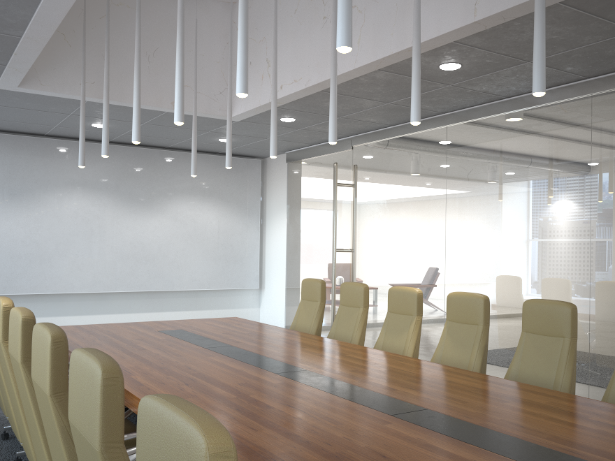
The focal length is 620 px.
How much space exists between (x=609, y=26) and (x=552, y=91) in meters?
1.83

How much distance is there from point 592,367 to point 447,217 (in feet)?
8.34

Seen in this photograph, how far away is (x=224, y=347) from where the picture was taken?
5.31m

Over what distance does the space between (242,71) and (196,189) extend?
7814mm

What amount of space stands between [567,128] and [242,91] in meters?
4.24

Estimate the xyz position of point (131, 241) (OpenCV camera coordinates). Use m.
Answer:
(-2.99, 0.19, 10.54)

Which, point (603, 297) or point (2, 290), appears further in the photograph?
point (2, 290)

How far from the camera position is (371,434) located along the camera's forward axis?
2.88m

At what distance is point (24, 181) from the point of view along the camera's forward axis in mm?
9661

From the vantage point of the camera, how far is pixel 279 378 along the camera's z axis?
13.3ft

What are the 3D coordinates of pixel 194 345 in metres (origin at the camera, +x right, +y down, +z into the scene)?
(-0.99, 1.01, 5.40)

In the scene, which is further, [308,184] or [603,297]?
[308,184]

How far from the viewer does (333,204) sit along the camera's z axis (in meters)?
9.68

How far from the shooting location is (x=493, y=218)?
7247 millimetres

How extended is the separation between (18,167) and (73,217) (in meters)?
1.10

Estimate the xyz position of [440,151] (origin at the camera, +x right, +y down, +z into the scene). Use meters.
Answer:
(1.72, -1.02, 8.00)

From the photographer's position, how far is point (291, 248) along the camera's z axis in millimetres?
11094

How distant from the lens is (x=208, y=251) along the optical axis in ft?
37.1

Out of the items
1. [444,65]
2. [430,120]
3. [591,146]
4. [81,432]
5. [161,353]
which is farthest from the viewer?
[430,120]

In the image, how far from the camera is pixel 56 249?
32.5 feet

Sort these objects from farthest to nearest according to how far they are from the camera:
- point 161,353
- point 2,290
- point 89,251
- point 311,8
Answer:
point 89,251, point 2,290, point 311,8, point 161,353

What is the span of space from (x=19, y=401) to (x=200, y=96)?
505cm

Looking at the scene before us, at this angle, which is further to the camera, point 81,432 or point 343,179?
point 343,179
